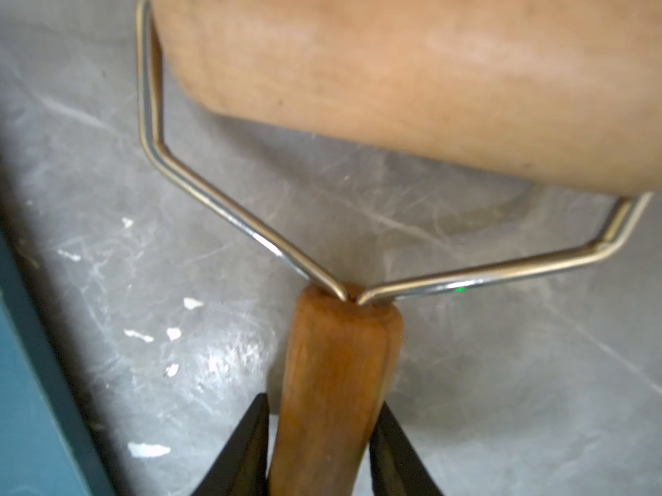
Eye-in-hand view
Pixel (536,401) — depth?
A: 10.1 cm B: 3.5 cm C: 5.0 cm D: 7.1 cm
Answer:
A
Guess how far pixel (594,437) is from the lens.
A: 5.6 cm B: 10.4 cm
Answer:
B
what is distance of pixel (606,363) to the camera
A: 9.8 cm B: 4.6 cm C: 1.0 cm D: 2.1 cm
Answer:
A
